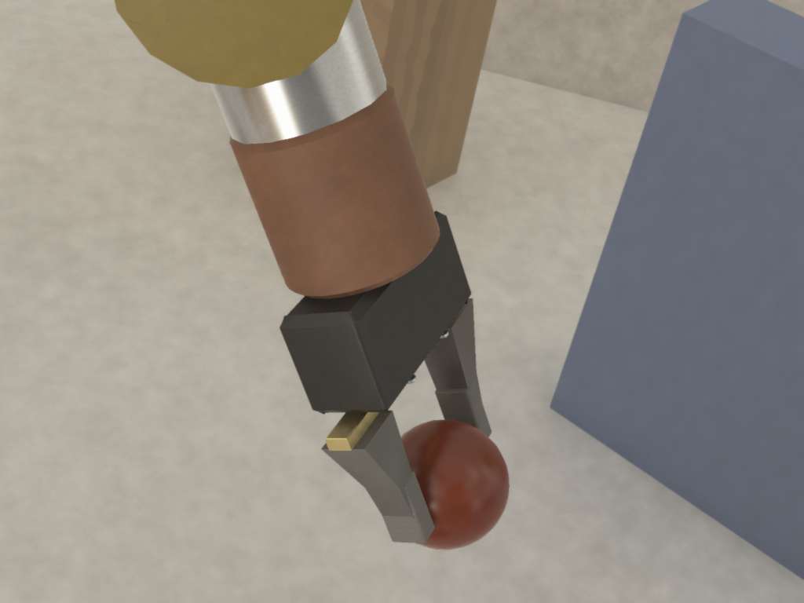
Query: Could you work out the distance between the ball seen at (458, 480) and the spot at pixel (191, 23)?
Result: approx. 0.217 m
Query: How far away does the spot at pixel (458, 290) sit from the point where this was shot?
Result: approx. 0.514 m
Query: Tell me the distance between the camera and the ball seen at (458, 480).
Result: approx. 0.503 m
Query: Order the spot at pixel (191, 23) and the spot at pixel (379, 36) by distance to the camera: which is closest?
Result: the spot at pixel (191, 23)
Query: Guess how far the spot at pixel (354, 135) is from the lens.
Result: approx. 0.431 m
